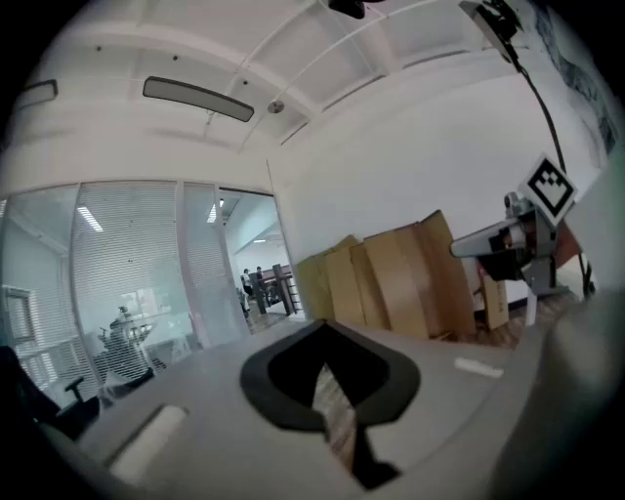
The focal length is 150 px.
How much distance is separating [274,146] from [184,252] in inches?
92.09

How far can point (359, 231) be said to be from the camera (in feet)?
5.279

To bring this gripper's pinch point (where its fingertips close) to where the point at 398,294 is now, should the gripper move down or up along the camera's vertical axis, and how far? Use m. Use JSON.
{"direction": "down", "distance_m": 0.341}

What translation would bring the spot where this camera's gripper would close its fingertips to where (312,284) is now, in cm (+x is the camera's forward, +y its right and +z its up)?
(167.4, -7.7, -41.0)

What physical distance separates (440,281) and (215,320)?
2.149 m

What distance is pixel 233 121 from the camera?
1.743 m

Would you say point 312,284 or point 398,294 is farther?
point 312,284

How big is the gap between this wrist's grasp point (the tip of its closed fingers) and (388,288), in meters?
1.226

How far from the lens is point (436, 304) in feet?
3.601

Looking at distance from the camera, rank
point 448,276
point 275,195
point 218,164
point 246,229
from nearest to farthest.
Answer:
1. point 448,276
2. point 218,164
3. point 275,195
4. point 246,229

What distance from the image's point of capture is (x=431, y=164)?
3.652ft

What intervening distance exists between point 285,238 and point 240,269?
311.6cm

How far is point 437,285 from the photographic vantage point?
1129 mm

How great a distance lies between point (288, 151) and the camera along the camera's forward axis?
2333 millimetres

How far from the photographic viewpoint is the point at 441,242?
1067 millimetres

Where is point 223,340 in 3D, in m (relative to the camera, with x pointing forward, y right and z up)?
(1.118, -0.897, -0.886)

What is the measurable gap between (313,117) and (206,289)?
2793 millimetres

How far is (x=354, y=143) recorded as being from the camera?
1593 mm

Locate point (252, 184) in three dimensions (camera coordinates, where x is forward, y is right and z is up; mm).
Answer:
(1843, -900, 876)

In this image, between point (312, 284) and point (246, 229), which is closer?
point (312, 284)

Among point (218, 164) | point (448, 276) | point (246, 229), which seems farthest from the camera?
point (246, 229)

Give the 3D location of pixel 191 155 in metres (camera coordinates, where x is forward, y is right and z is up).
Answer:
(1.233, -1.463, 1.068)

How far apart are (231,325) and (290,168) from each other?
2.389 metres

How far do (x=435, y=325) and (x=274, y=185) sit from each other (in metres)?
2.676

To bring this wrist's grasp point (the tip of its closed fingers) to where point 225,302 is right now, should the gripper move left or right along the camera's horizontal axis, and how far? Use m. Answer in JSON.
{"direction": "left", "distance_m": 0.921}

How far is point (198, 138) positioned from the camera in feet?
4.268
